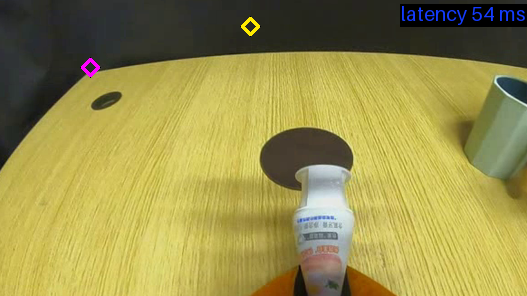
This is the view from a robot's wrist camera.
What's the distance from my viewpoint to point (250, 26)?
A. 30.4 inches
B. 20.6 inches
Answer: B
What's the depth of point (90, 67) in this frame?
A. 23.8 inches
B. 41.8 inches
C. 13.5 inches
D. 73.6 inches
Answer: A
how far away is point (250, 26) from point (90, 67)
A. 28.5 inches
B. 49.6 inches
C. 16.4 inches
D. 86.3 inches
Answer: C
